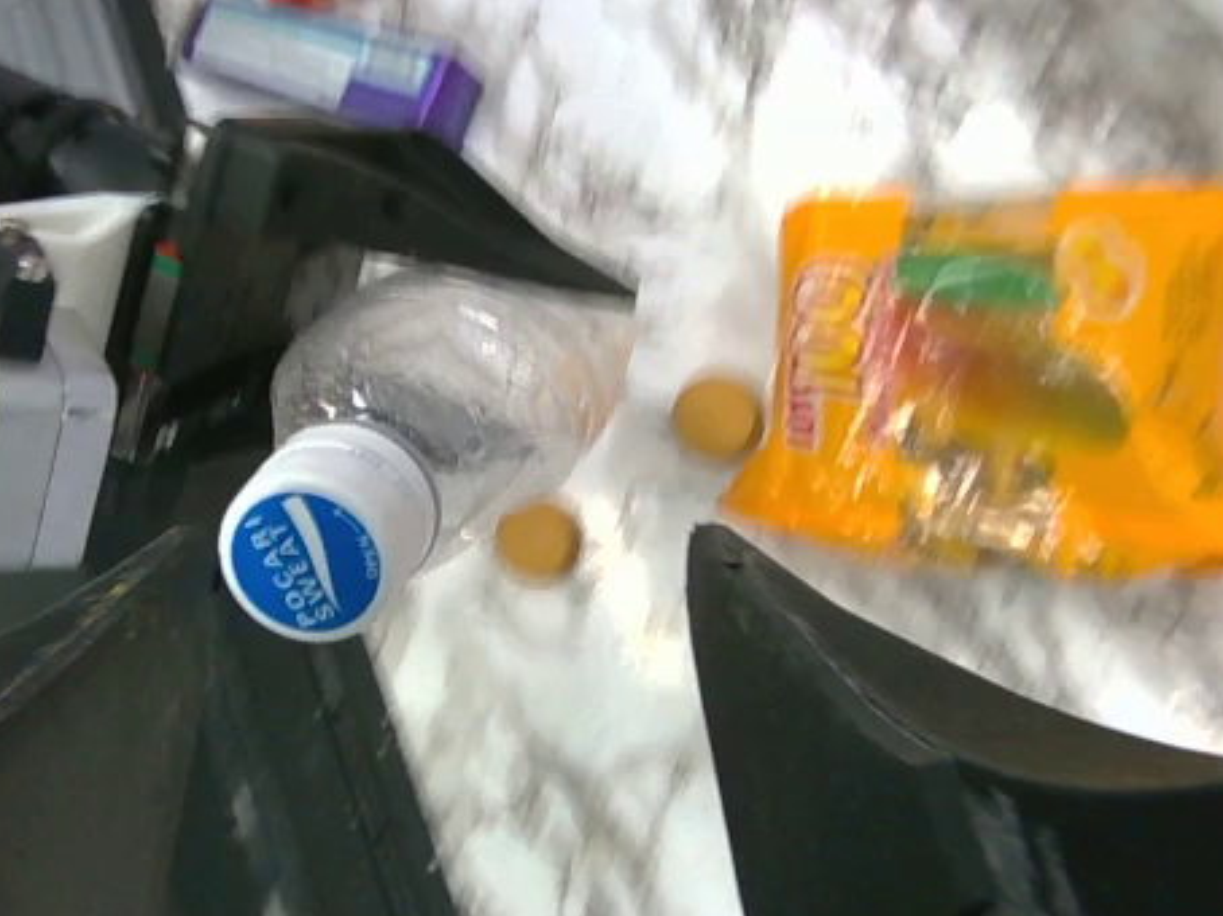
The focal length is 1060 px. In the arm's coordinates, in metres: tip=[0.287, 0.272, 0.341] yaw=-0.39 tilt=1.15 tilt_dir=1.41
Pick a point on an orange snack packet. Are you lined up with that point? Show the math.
Orange snack packet: at (1014, 373)
Spot straight below the gripper: (842, 617)
Error right in the image ≈ 0.074 m
Error up in the image ≈ 0.078 m
Image right, in the arm's axes = (cos(yaw), sin(yaw)) = (cos(-0.39), sin(-0.39)) = (0.925, -0.380)
Image up, in the arm's axes = (-sin(yaw), cos(yaw)) = (0.380, 0.925)
Move = error right × image right + error up × image up = 0.074 × (0.925, -0.380) + 0.078 × (0.380, 0.925) = (0.098, 0.044) m
New position = tip + move = (0.287, 0.272) + (0.098, 0.044) = (0.385, 0.316) m
Length of the move = √(0.098² + 0.044²) = 0.107 m
Lined up (within 0.02 m)? 0.107 ≥ 0.02, so no
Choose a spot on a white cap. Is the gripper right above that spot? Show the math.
White cap: at (332, 526)
Spot straight below the gripper: (842, 617)
Error right in the image ≈ -0.022 m
Error up in the image ≈ 0.005 m
Image right, in the arm's axes = (cos(yaw), sin(yaw)) = (cos(-0.39), sin(-0.39)) = (0.925, -0.380)
Image up, in the arm's axes = (-sin(yaw), cos(yaw)) = (0.380, 0.925)
Move = error right × image right + error up × image up = -0.022 × (0.925, -0.380) + 0.005 × (0.380, 0.925) = (-0.018, 0.013) m
New position = tip + move = (0.287, 0.272) + (-0.018, 0.013) = (0.269, 0.285) m
Length of the move = √((-0.018)² + 0.013²) = 0.022 m
Lined up (within 0.02 m)? 0.022 ≥ 0.02, so no
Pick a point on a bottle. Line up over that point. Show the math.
Bottle: at (440, 400)
Spot straight below the gripper: (842, 617)
Error right in the image ≈ -0.022 m
Error up in the image ≈ 0.032 m
Image right, in the arm's axes = (cos(yaw), sin(yaw)) = (cos(-0.39), sin(-0.39)) = (0.925, -0.380)
Image up, in the arm's axes = (-sin(yaw), cos(yaw)) = (0.380, 0.925)
Move = error right × image right + error up × image up = -0.022 × (0.925, -0.380) + 0.032 × (0.380, 0.925) = (-0.008, 0.038) m
New position = tip + move = (0.287, 0.272) + (-0.008, 0.038) = (0.279, 0.310) m
Length of the move = √((-0.008)² + 0.038²) = 0.039 m
Lined up already (within 0.02 m)? 0.039 ≥ 0.02, so no
